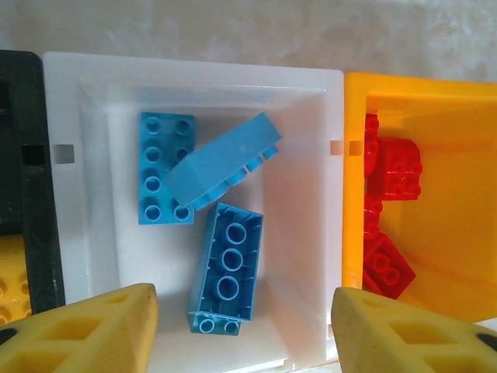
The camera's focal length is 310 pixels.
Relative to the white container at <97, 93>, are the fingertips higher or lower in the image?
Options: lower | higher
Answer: lower
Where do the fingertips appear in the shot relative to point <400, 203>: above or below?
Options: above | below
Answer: below
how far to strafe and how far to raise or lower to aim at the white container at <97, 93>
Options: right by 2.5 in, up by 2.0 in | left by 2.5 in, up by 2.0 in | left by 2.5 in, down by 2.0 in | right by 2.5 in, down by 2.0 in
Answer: left by 2.5 in, up by 2.0 in
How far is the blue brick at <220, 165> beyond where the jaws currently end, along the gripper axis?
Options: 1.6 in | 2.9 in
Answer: 2.9 in
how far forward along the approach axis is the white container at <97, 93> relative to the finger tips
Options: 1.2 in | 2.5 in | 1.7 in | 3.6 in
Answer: 2.5 in
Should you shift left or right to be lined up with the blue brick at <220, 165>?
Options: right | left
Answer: left
